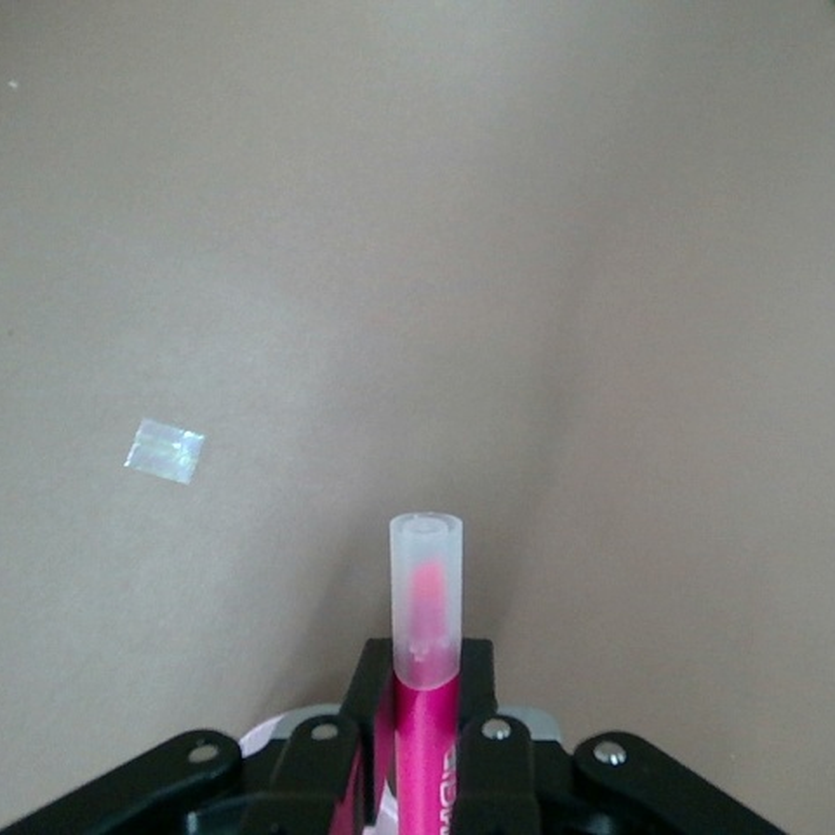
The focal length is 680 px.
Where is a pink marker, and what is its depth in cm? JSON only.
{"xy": [425, 540], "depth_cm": 13.5}
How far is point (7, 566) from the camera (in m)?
0.298
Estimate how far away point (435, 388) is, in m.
0.359
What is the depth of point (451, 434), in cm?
35.8
